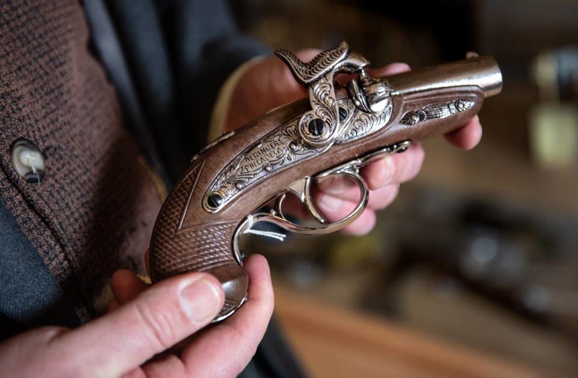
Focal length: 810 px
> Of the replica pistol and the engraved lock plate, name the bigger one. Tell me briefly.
Probably the replica pistol.
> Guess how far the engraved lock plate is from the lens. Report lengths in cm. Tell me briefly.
34 cm.
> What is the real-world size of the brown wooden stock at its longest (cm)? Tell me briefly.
15 cm end to end.
